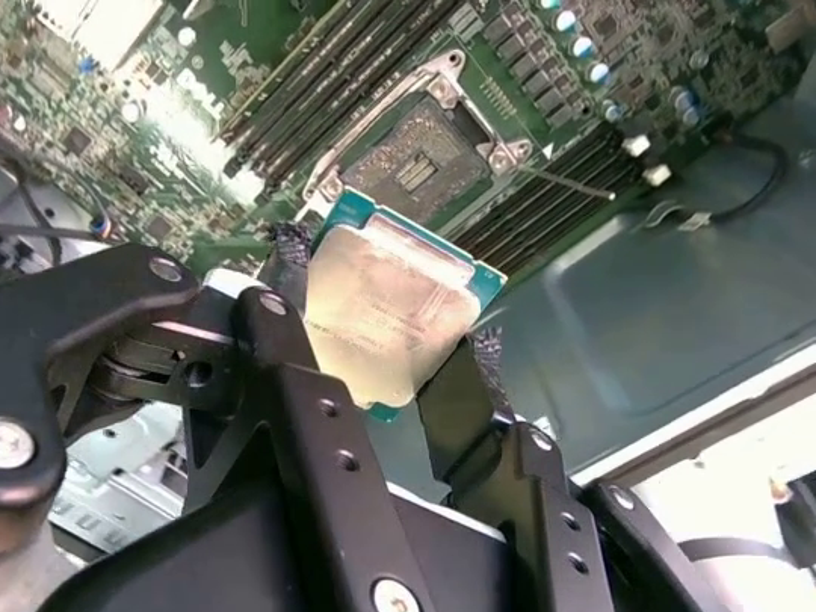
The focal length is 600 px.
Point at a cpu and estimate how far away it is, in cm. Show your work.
Position in the image: (392, 310)
Edge pixels: (307, 266), (452, 352)
Size in pixels = √((452 − 307)² + (352 − 266)²) = 169 px
Real size ≈ 4.2 cm
Distance = focal length × real size / size in pixels = 600 × 4.2 / 169 = 14.9 cm
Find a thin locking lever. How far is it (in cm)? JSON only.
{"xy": [559, 182], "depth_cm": 30.6}
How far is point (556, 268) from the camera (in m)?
0.330
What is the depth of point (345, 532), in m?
0.067
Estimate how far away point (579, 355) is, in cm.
27.5
